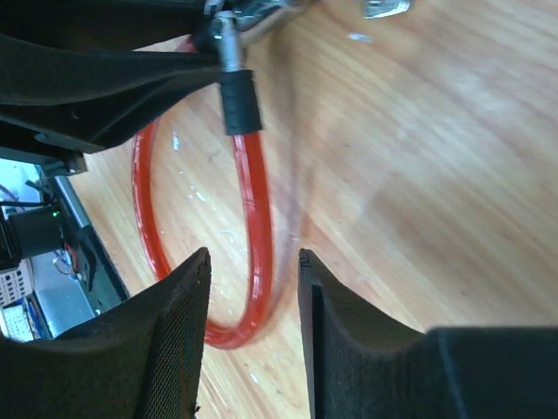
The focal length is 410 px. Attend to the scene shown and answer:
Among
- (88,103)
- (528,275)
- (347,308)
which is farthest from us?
(88,103)

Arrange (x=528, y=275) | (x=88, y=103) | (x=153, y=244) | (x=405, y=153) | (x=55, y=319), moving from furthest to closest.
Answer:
(x=55, y=319) > (x=153, y=244) > (x=88, y=103) > (x=405, y=153) > (x=528, y=275)

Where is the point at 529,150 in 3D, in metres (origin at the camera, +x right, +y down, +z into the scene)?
(0.072, -0.017, 0.117)

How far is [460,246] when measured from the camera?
0.140 meters

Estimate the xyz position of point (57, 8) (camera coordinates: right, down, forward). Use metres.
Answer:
(-0.086, -0.078, 0.154)

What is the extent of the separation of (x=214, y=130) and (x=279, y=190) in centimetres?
6.1

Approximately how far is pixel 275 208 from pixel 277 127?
4.2 cm

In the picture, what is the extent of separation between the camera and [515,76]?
115mm

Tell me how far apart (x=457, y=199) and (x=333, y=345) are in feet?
0.301

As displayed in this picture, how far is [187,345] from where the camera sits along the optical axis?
0.099 m

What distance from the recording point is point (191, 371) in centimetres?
10.5

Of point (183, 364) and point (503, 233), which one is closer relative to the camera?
point (183, 364)

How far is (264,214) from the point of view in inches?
7.50

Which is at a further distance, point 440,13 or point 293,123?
point 293,123

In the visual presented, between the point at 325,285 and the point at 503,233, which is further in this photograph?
the point at 503,233

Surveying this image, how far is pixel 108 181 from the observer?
0.397m

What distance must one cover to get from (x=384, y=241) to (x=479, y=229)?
3.9 cm

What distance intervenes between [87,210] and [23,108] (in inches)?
14.66

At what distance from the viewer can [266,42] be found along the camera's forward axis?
18.6 centimetres

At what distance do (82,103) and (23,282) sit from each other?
0.938 m

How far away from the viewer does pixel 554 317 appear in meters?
0.123

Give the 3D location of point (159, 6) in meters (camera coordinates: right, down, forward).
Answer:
(-0.051, -0.087, 0.171)

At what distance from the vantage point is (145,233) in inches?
12.95
